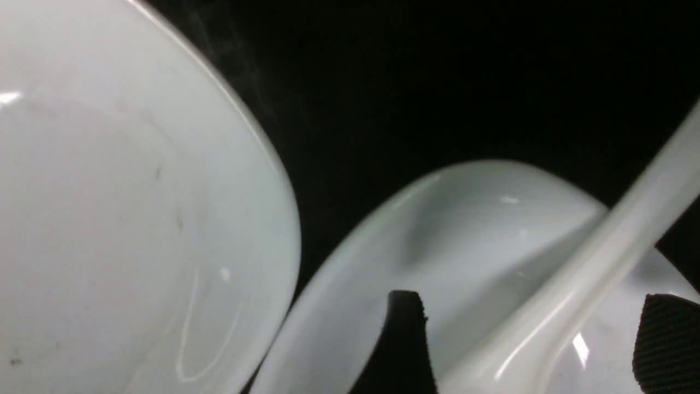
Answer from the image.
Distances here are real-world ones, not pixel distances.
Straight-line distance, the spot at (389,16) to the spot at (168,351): 117 mm.
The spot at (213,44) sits 144 mm from the camera.
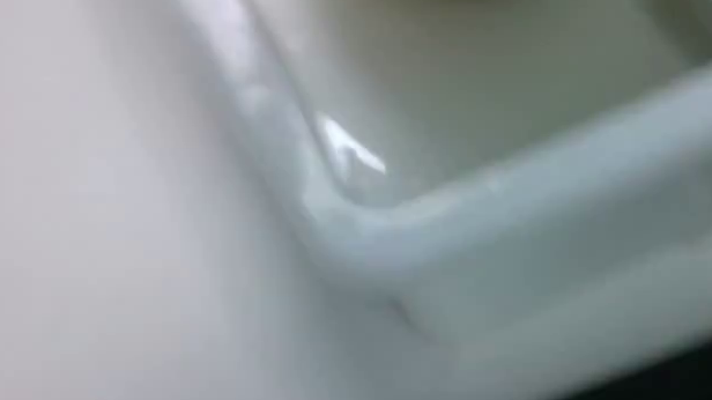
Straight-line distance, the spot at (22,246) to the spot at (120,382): 94 mm.
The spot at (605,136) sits 353 mm from the camera.
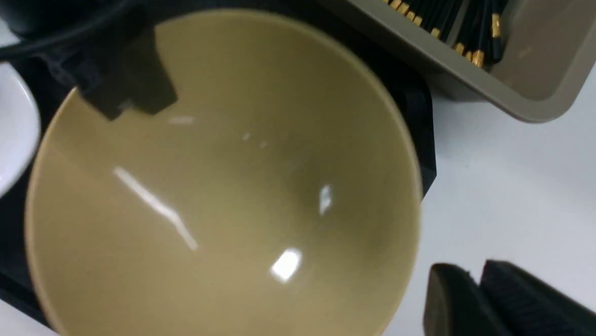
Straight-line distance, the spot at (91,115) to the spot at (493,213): 311 mm.
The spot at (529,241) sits 381 mm from the camera.
